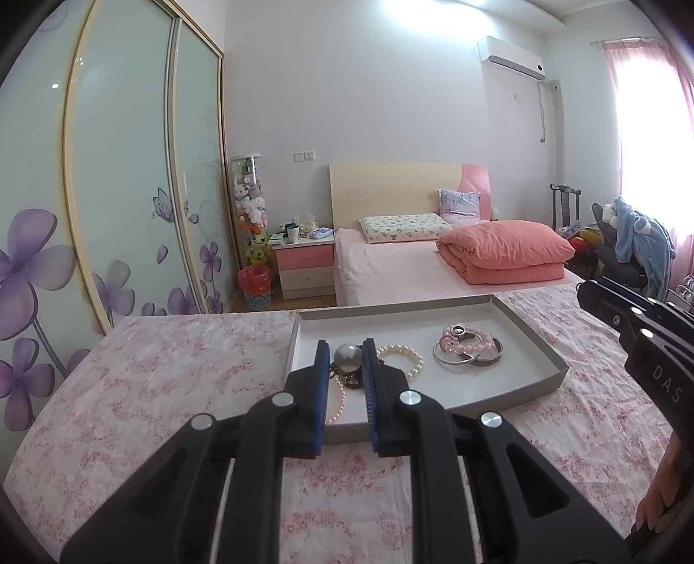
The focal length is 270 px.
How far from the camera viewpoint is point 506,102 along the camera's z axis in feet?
6.140

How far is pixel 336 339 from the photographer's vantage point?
377 mm

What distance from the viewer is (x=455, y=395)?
262 mm

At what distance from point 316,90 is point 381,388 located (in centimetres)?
238.4

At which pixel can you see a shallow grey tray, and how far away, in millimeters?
(538, 343), 283 millimeters

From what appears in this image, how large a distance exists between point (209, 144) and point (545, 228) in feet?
7.630

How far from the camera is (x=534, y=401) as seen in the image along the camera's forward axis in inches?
8.98

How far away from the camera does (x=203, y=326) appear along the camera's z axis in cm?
42.7

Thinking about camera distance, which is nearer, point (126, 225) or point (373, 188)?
point (126, 225)

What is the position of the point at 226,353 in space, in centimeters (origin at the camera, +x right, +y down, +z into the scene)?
(-17.7, 10.4, 35.6)

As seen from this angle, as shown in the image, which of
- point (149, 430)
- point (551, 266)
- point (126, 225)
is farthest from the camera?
point (551, 266)

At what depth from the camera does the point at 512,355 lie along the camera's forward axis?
302 millimetres

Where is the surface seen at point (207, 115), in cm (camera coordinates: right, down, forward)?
(-105.0, -127.4, 152.5)

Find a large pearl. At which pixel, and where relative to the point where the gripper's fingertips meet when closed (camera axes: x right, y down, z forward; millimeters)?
(347, 358), offset (1, 0, -11)

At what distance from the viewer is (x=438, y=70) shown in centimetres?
175.1

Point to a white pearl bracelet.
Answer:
(401, 358)

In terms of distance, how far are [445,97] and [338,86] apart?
0.972 m

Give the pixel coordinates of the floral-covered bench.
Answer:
(174,369)

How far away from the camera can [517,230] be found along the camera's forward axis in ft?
3.864

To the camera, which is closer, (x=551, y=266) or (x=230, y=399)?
(x=230, y=399)

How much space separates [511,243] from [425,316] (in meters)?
1.013
